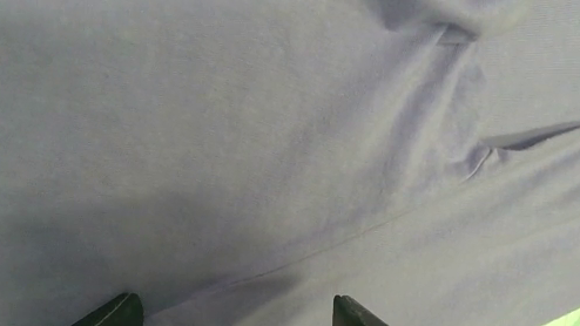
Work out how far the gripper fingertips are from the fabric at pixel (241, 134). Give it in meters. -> Approximately 0.055 m
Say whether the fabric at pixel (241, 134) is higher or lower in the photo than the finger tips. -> Higher
